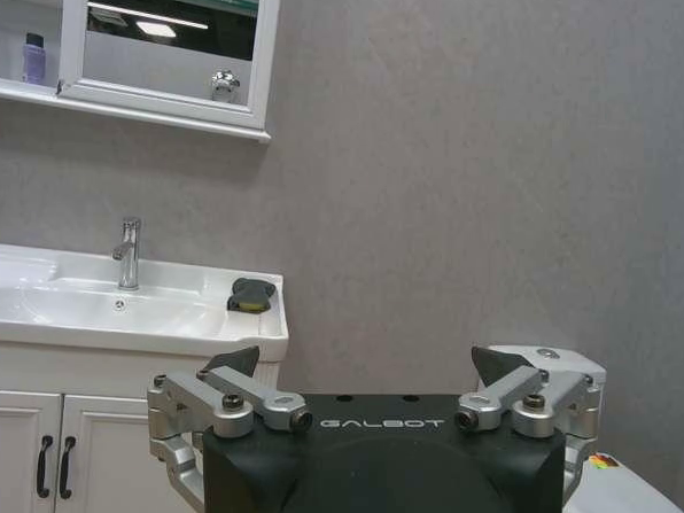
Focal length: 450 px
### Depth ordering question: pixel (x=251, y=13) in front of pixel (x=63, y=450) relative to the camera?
no

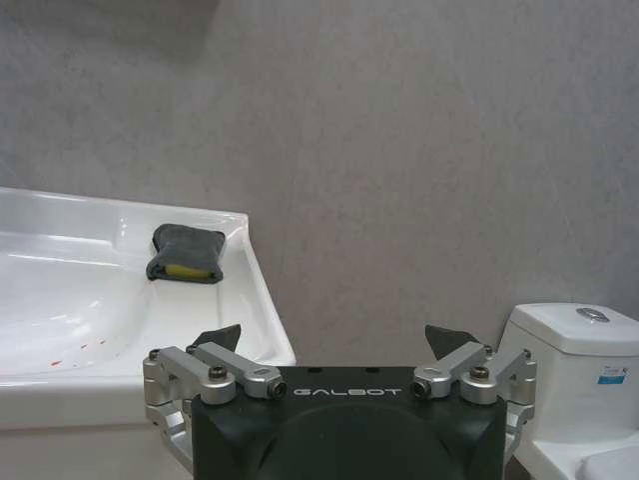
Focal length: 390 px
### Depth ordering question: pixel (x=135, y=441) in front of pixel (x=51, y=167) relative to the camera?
yes

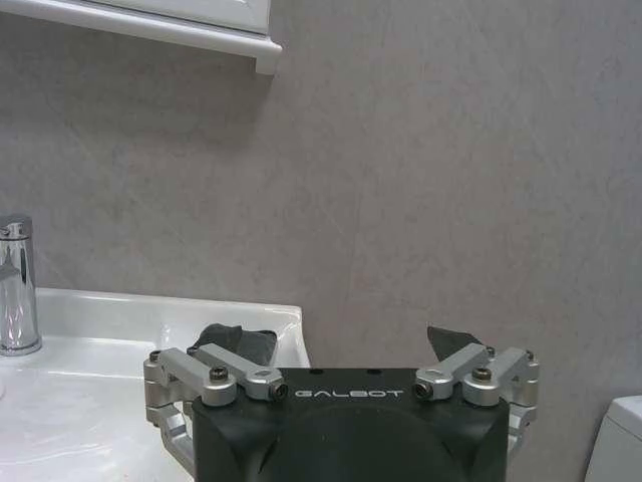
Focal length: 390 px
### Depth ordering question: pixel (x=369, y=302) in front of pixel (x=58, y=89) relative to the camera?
no

